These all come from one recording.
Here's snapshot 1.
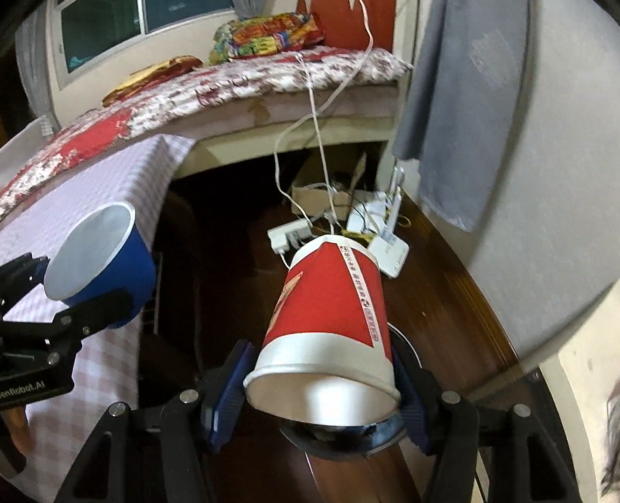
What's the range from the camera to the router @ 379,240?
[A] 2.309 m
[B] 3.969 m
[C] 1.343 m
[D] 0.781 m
[D] 0.781 m
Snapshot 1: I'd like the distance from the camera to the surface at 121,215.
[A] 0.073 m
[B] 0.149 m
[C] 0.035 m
[B] 0.149 m
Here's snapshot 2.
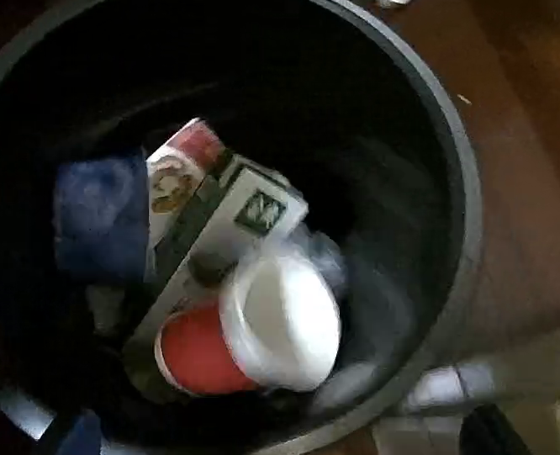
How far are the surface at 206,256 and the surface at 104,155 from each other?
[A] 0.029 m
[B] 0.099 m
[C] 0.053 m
[B] 0.099 m
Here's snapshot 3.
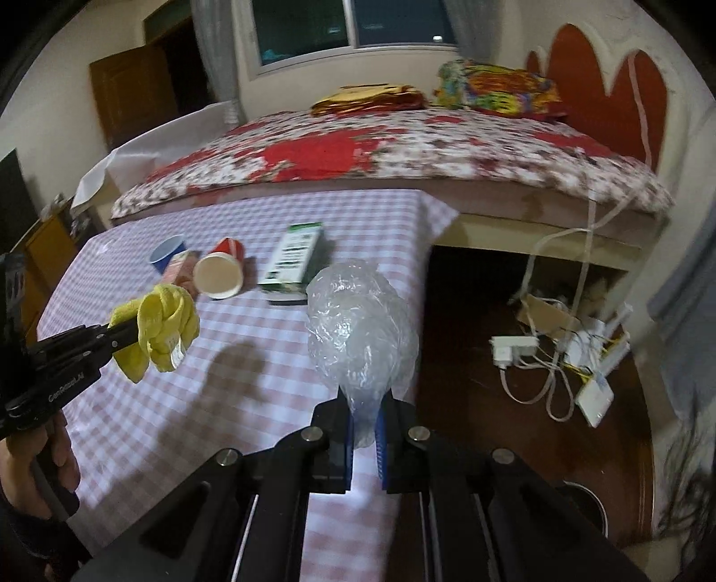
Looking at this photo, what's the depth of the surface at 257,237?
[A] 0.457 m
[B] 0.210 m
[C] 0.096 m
[A] 0.457 m
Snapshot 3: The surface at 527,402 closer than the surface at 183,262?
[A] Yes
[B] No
[B] No
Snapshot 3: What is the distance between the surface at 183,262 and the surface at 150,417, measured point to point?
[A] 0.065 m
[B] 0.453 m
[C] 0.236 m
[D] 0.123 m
[C] 0.236 m
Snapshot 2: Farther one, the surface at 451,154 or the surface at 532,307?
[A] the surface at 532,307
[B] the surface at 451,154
[A] the surface at 532,307
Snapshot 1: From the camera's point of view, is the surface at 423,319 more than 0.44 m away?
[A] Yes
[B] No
[A] Yes
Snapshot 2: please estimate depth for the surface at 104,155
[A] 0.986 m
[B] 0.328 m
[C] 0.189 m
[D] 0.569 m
[B] 0.328 m
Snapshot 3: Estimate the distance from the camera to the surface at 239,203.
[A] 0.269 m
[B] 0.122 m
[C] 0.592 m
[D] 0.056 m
[C] 0.592 m
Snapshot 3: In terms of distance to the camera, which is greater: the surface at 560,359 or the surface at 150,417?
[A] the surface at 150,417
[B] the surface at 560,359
[B] the surface at 560,359
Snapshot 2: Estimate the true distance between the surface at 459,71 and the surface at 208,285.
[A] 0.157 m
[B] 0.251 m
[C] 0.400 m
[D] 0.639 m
[C] 0.400 m
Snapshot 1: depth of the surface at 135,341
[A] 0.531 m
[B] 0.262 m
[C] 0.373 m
[B] 0.262 m
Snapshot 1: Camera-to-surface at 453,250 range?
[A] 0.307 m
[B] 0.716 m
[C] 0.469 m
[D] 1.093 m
[B] 0.716 m
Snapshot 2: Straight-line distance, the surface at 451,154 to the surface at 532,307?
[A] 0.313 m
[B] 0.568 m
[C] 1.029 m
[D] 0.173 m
[A] 0.313 m
